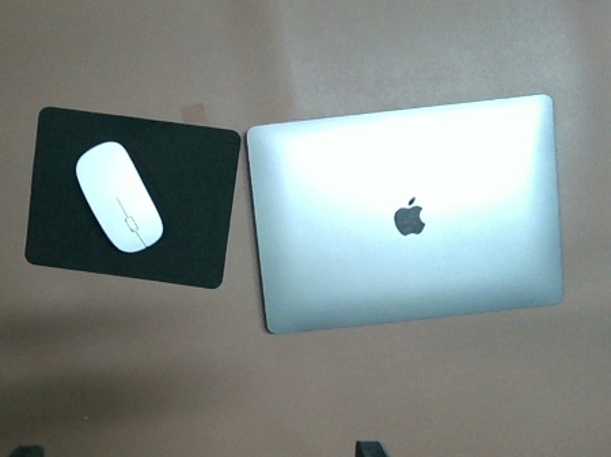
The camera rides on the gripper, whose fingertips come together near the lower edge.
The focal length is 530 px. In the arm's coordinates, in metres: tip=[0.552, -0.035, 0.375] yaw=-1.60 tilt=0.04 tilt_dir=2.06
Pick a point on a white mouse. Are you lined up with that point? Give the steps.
White mouse: at (118, 200)
Spot straight below the gripper: (239, 277)
Error right in the picture ≈ -0.115 m
Error up in the picture ≈ 0.082 m
Picture right, in the arm's axes = (cos(yaw), sin(yaw)) = (cos(-1.60), sin(-1.60)) = (-0.029, -1.000)
Picture up, in the arm's axes = (-sin(yaw), cos(yaw)) = (1.000, -0.029)
Move = error right × picture right + error up × picture up = -0.115 × (-0.029, -1.000) + 0.082 × (1.000, -0.029) = (0.085, 0.113) m
Goal = tip + move = (0.552, -0.035) + (0.085, 0.113) = (0.637, 0.078) m
Length of the move = √(0.085² + 0.113²) = 0.141 m
Lined up (within 0.02 m)? 0.141 ≥ 0.02, so no
